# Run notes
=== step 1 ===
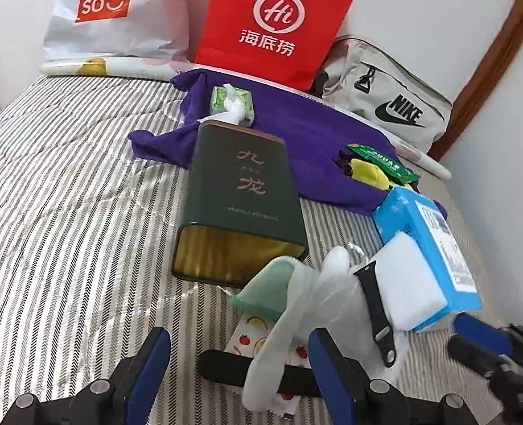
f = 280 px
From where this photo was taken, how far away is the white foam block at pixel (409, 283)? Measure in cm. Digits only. 21
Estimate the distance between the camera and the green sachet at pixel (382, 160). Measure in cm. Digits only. 40
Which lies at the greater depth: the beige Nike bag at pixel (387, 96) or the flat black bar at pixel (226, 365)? beige Nike bag
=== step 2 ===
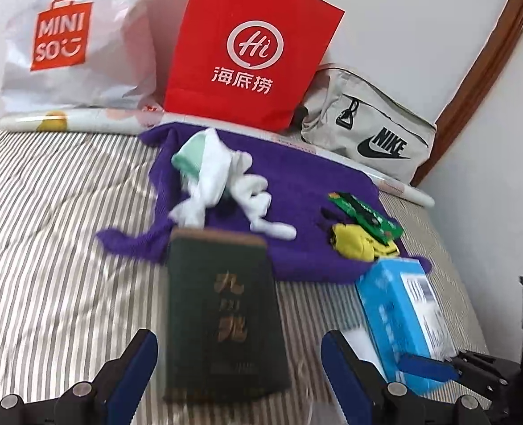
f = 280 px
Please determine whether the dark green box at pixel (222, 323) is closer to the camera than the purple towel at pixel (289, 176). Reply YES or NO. YES
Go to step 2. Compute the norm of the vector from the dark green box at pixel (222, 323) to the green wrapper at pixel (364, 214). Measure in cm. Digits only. 30
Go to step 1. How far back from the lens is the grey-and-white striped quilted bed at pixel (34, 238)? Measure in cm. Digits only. 16
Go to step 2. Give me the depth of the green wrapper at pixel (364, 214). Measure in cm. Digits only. 38
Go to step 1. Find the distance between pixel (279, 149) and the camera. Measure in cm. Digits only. 23
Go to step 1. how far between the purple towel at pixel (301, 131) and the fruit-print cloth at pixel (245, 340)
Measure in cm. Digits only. 32
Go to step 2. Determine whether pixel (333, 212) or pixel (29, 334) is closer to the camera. pixel (29, 334)
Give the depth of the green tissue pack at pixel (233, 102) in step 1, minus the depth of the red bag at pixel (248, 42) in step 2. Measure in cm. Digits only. -6
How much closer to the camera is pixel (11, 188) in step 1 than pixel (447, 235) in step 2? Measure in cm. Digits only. 48
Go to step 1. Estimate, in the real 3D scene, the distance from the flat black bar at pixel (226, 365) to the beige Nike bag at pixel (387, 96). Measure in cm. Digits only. 55
